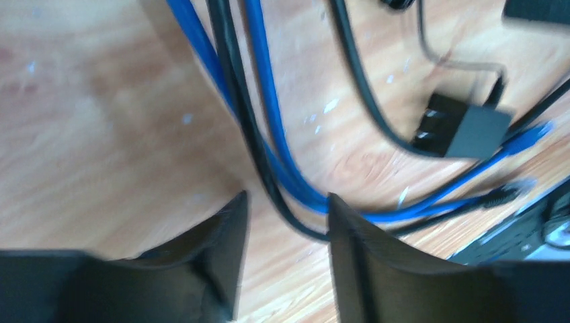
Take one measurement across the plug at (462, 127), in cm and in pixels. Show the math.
Actual span: about 3.2 cm
Opposite edges: (452, 157), (471, 104)
Span in the image = sqrt((471 - 452)^2 + (157 - 104)^2) = 56 px
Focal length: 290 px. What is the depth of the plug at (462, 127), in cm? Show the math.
Depth = focal length * actual span / span in the image = 290 * 3.2 / 56 = 16.6 cm
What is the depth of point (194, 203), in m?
0.143
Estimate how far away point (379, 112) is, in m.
0.163
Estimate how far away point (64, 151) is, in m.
0.110
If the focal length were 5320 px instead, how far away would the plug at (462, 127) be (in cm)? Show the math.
Depth = focal length * actual span / span in the image = 5320 * 3.2 / 56 = 304.0 cm
